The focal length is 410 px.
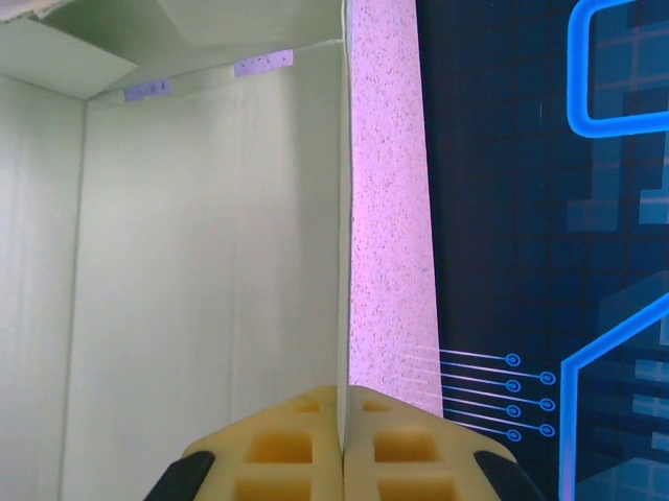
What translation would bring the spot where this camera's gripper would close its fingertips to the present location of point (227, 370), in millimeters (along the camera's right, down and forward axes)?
(-34, 0, 31)

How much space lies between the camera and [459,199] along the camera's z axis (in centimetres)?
48.9

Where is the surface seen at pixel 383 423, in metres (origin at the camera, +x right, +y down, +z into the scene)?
(0.008, 0.030, 0.073)

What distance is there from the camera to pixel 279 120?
0.392ft

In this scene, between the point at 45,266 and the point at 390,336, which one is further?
the point at 390,336

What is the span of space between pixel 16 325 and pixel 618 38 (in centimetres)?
49.2

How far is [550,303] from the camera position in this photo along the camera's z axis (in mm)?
468

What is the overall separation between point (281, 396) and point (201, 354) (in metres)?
0.029

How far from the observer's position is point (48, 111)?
12.8cm

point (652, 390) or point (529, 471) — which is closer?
point (652, 390)

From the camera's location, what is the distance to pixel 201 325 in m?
0.127

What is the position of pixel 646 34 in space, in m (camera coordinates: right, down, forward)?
(0.279, -0.198, 0.365)

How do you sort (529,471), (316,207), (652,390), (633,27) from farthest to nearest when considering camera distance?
(529,471)
(652,390)
(633,27)
(316,207)

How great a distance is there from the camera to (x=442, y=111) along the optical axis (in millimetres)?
471

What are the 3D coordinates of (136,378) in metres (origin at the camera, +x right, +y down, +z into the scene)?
(-0.065, 0.040, 0.131)

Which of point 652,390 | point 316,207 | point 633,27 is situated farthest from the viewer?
point 652,390

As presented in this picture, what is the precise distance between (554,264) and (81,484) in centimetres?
46.3

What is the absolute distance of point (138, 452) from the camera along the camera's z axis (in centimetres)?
13.1

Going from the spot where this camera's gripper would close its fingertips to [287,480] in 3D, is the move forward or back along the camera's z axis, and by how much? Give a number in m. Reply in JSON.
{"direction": "back", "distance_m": 0.034}

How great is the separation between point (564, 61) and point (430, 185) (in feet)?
0.604

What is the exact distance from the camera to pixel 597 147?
1.332 feet

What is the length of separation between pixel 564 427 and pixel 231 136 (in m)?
0.545

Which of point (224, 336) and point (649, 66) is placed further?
point (649, 66)

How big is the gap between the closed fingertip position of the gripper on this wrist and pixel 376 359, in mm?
287

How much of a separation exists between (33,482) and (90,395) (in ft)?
0.099

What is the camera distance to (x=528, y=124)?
16.96 inches

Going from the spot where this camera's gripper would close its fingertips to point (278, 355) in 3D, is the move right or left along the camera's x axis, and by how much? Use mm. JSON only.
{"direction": "left", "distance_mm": 18}
